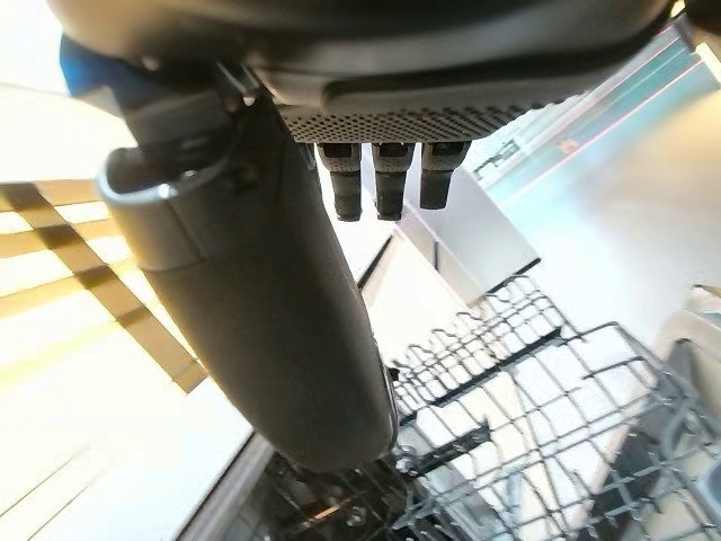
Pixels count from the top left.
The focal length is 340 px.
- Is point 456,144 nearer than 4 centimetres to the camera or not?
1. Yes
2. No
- 2
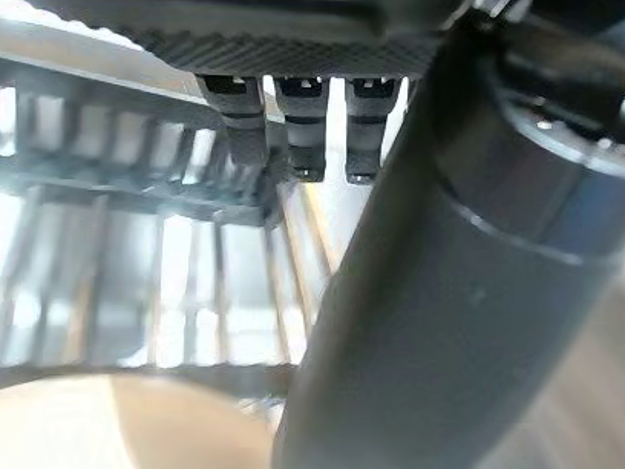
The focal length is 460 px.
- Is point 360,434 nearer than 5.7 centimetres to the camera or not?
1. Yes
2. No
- 2
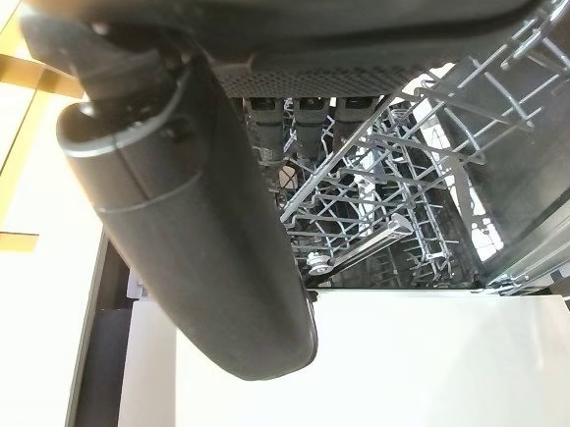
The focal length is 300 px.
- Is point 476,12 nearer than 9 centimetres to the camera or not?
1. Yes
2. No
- 1
